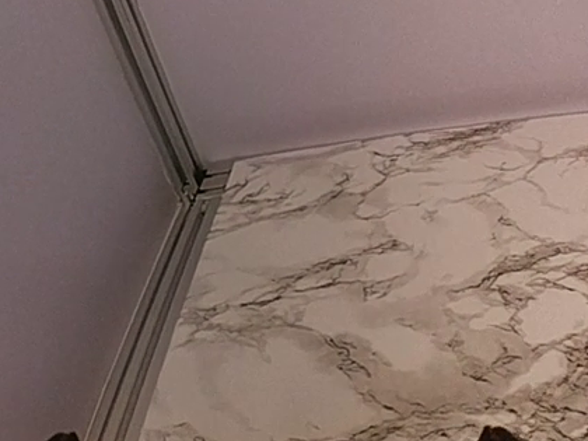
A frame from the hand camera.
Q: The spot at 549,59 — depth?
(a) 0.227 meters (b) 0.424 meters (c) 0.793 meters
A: b
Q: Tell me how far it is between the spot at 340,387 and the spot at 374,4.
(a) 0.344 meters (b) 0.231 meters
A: a
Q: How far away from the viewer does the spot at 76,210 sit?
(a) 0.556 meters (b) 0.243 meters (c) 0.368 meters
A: c
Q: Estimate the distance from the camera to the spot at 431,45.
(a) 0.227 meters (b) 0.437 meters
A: b
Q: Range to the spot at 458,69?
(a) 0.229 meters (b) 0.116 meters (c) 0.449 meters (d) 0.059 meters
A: c
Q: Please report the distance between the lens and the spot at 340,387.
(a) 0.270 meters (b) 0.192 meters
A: a
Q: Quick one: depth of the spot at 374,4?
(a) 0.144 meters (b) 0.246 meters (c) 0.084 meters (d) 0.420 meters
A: d
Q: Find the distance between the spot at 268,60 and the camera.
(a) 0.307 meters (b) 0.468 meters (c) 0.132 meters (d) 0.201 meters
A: b
